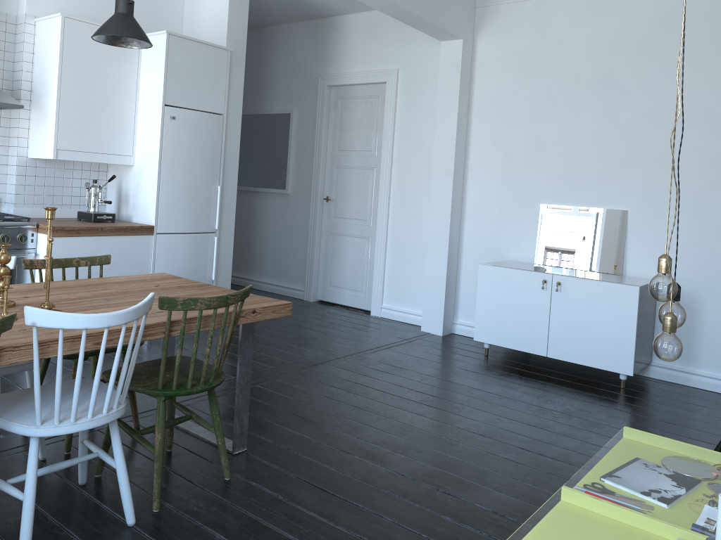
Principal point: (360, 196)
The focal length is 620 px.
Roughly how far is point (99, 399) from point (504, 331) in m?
3.28

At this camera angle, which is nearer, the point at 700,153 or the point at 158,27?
the point at 700,153

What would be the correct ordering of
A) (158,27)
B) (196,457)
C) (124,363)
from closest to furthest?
(124,363)
(196,457)
(158,27)

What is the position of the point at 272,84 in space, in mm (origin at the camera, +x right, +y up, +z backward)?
(-1032, 1312, -7240)

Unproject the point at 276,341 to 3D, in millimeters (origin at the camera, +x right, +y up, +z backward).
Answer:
(-674, -1165, -4969)

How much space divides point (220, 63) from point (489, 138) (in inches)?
95.3

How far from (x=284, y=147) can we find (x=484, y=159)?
2.49m

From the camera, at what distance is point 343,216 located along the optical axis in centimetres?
659

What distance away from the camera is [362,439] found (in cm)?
315

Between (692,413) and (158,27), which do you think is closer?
(692,413)

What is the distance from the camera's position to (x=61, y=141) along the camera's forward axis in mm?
4466

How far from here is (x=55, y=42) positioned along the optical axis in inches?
175

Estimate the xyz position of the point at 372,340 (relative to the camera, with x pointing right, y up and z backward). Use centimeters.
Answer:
(10, -121, -520)

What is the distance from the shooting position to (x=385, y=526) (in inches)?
92.4

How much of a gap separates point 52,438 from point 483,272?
3.18m

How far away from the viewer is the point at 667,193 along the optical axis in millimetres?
4623

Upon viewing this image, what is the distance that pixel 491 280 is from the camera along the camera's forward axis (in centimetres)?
487

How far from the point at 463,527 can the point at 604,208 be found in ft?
10.4

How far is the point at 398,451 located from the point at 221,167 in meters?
2.98

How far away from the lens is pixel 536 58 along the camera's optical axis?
5281mm

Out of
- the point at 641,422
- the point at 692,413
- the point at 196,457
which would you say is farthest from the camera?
the point at 692,413

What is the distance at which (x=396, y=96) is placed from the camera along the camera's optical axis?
20.2 ft

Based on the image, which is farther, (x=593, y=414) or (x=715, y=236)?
(x=715, y=236)
